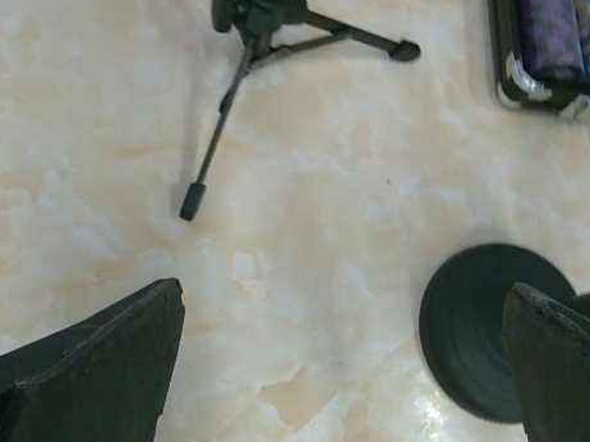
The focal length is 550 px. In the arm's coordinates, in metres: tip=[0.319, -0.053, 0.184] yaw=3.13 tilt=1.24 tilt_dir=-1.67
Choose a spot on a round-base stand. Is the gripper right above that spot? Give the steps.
Round-base stand: at (473, 282)
Spot straight below the gripper: (266, 367)
Gap right in the picture ≈ 0.121 m
Gap up in the picture ≈ 0.051 m
Picture right, in the arm's axes = (cos(yaw), sin(yaw)) = (cos(3.13), sin(3.13)) = (-1.000, 0.012)
Picture up, in the arm's axes = (-sin(yaw), cos(yaw)) = (-0.012, -1.000)
Move = gap right · picture right + gap up · picture up = 0.121 · (-1.000, 0.012) + 0.051 · (-0.012, -1.000) = (-0.122, -0.050) m
New position = tip + move = (0.319, -0.053) + (-0.122, -0.050) = (0.197, -0.103) m
Distance to move = √((-0.122)² + (-0.050)²) = 0.132 m
Lined up (within 0.02 m)? 0.132 ≥ 0.02, so no
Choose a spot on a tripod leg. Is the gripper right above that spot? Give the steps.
Tripod leg: at (194, 194)
Spot straight below the gripper: (266, 367)
Gap right in the picture ≈ -0.047 m
Gap up in the picture ≈ 0.090 m
Picture right, in the arm's axes = (cos(yaw), sin(yaw)) = (cos(3.13), sin(3.13)) = (-1.000, 0.012)
Picture up, in the arm's axes = (-sin(yaw), cos(yaw)) = (-0.012, -1.000)
Move = gap right · picture right + gap up · picture up = -0.047 · (-1.000, 0.012) + 0.090 · (-0.012, -1.000) = (0.046, -0.091) m
New position = tip + move = (0.319, -0.053) + (0.046, -0.091) = (0.365, -0.144) m
Distance to move = √(0.046² + (-0.091)²) = 0.102 m
Lined up (within 0.02 m)? 0.102 ≥ 0.02, so no
